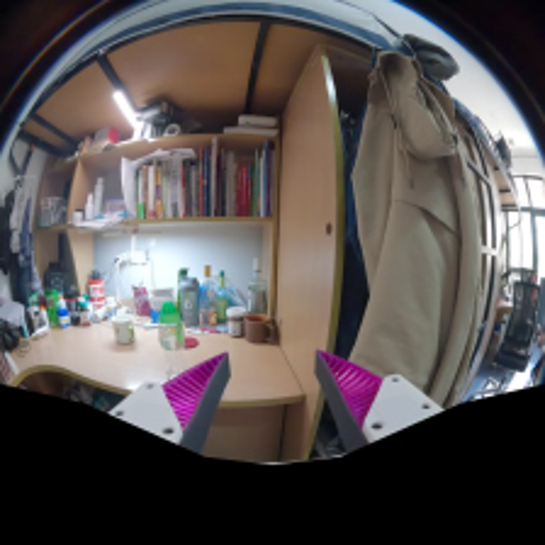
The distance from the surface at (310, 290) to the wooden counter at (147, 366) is 52.7 cm.
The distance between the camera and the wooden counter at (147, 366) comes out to 51.4 cm.
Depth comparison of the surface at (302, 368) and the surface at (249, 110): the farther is the surface at (249, 110).
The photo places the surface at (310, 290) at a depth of 48.4 cm.
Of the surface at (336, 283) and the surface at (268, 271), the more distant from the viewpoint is the surface at (268, 271).
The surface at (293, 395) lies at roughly 47.3 cm from the camera.
